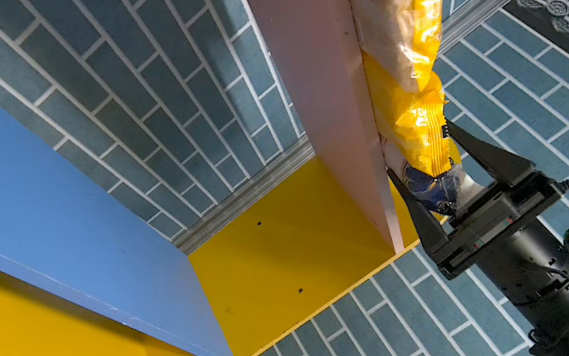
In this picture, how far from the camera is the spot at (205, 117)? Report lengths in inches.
It's about 27.0 inches away.
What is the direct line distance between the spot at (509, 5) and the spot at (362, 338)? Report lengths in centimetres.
Just about 61.2 centimetres.
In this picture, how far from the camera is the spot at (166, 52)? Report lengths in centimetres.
About 57.4 centimetres.
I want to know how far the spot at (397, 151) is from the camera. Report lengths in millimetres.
364 millimetres, roughly.
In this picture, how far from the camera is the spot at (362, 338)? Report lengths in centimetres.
It's roughly 70.0 centimetres from the lens.
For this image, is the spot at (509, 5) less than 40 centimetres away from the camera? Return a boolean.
False
